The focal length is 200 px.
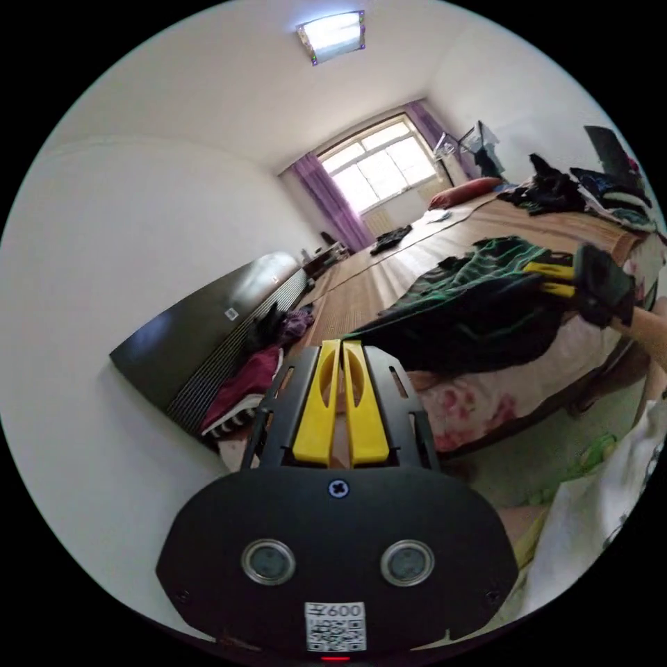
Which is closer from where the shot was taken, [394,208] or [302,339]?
[302,339]

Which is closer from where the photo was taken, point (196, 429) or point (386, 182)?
point (196, 429)

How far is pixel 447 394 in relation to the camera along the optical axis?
1.466 ft

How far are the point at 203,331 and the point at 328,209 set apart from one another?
195.52 inches

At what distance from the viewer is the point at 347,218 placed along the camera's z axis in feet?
15.872

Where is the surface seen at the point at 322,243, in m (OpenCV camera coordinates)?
(-0.412, -2.732, 5.149)

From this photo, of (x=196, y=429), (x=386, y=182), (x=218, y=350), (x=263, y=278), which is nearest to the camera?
(x=196, y=429)

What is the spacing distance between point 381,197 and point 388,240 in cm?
396.7

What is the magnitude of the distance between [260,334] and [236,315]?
0.413 metres

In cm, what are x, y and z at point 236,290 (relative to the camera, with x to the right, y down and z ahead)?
(-97.2, -49.1, 172.5)

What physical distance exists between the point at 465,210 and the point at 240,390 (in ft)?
7.351

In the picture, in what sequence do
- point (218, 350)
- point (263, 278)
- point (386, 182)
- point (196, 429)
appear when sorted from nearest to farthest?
point (196, 429) < point (218, 350) < point (263, 278) < point (386, 182)

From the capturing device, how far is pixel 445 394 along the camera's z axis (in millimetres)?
451

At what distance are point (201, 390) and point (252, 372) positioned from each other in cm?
52.8

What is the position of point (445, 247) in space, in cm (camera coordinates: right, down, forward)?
(67.7, -58.6, 105.5)

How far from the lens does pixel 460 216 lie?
1.306 metres

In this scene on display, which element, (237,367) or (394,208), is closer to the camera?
(237,367)

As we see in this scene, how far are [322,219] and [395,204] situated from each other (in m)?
2.092

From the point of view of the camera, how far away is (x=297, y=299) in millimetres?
2532

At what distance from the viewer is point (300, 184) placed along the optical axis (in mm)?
4445

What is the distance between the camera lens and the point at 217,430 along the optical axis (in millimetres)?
879

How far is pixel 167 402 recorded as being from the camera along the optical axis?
2.925 ft

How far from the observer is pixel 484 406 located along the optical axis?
1.284ft
